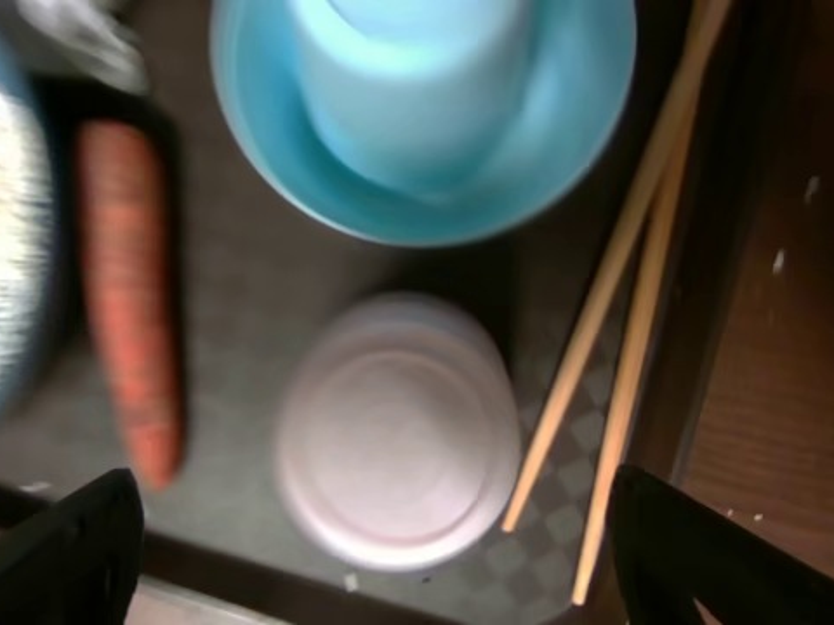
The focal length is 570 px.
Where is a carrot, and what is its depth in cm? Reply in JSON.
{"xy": [125, 259], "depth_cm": 19.3}
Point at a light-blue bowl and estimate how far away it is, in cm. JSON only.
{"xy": [584, 28], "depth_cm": 16.2}
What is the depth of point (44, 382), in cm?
21.9
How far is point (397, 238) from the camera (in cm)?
16.0
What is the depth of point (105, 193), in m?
0.189
